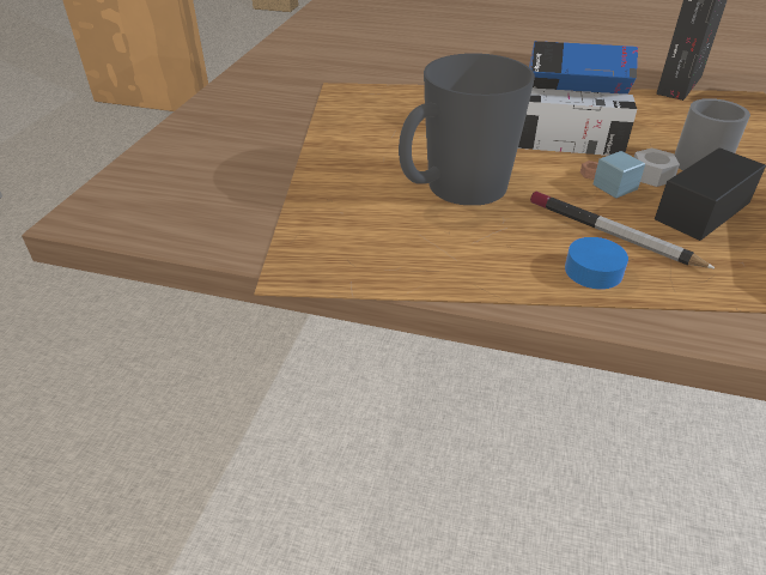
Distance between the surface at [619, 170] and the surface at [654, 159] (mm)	65 millimetres
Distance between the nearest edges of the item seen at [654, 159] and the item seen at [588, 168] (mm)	27 millimetres
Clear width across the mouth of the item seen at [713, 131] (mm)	39 millimetres
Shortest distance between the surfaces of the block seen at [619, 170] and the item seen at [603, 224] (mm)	43 millimetres
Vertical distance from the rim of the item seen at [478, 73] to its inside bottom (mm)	93 millimetres
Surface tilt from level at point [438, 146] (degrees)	85 degrees
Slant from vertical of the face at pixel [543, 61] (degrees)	53 degrees
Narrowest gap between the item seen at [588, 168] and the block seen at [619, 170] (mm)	5 millimetres
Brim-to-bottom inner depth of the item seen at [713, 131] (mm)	48 millimetres
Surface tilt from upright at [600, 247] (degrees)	90 degrees
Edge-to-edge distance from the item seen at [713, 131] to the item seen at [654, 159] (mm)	13 millimetres
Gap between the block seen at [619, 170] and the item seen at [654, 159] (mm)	11 millimetres
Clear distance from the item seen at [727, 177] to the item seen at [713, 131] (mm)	15 millimetres
